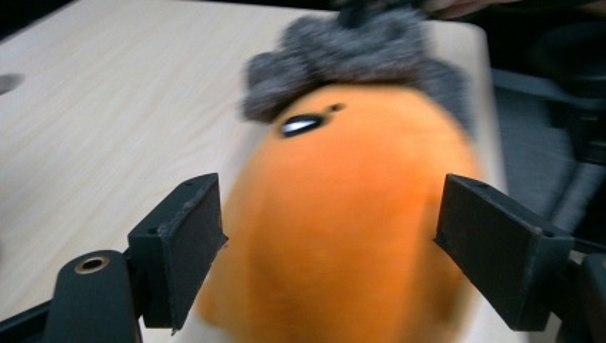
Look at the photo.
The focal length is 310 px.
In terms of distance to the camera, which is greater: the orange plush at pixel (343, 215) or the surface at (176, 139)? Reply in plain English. As for the orange plush at pixel (343, 215) and the surface at (176, 139), the farther away is the surface at (176, 139).
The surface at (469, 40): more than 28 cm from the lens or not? Yes.
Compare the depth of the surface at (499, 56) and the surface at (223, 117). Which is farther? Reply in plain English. Out of the surface at (499, 56) and the surface at (223, 117), the one further from the camera is the surface at (499, 56).
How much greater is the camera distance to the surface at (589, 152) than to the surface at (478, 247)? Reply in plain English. From the viewpoint, the surface at (589, 152) is farther than the surface at (478, 247) by approximately 100.7 cm.
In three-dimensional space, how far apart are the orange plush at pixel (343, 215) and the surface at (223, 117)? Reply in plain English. From the orange plush at pixel (343, 215) to the surface at (223, 117) it is 21.4 cm.
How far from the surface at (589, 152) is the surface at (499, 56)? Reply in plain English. Taking depth into account, the surface at (499, 56) and the surface at (589, 152) are 46.0 cm apart.
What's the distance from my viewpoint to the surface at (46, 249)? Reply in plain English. The range from the camera to the surface at (46, 249) is 21.2 cm.
